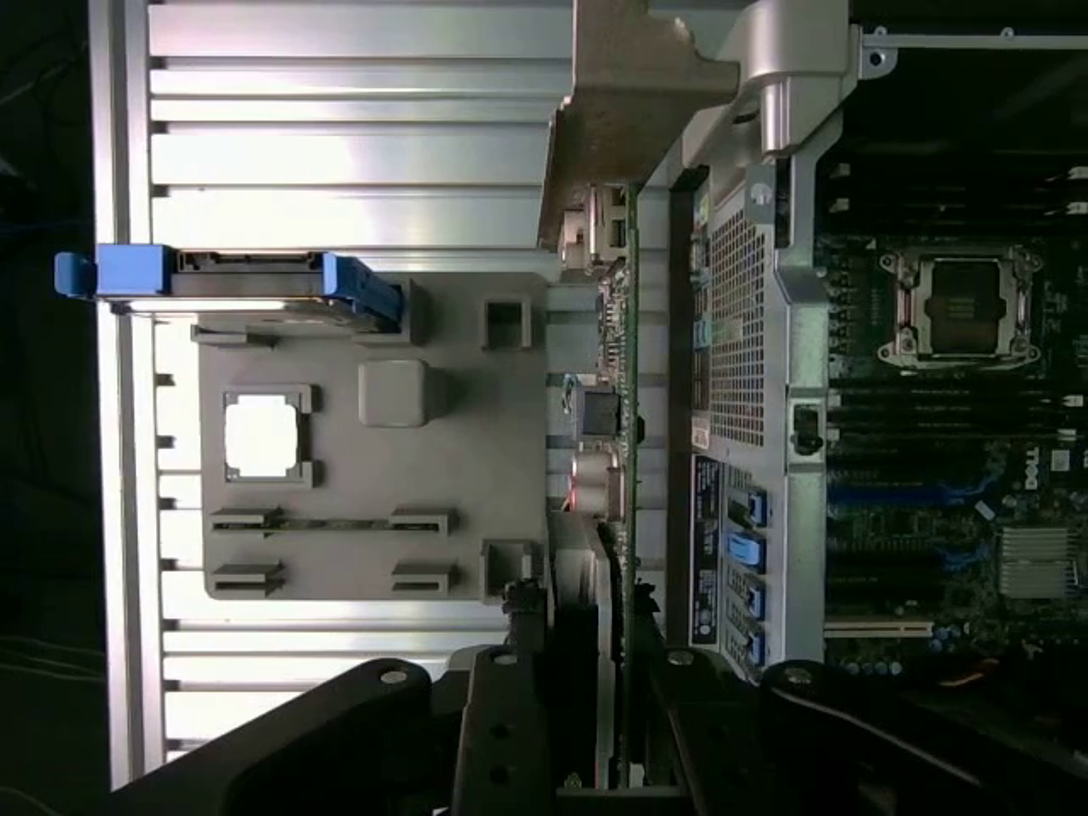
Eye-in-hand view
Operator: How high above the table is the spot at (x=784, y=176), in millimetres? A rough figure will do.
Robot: 139
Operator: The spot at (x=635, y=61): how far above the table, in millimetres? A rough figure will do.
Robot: 317
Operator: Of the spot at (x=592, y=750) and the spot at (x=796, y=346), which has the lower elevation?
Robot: spot at (x=796, y=346)
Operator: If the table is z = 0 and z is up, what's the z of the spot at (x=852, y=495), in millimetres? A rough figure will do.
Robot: 0
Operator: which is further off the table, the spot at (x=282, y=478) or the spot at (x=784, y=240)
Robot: spot at (x=784, y=240)
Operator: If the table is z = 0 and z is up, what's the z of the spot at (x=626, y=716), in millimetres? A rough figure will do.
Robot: 303
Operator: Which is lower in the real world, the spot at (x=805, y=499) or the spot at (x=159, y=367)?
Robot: spot at (x=159, y=367)
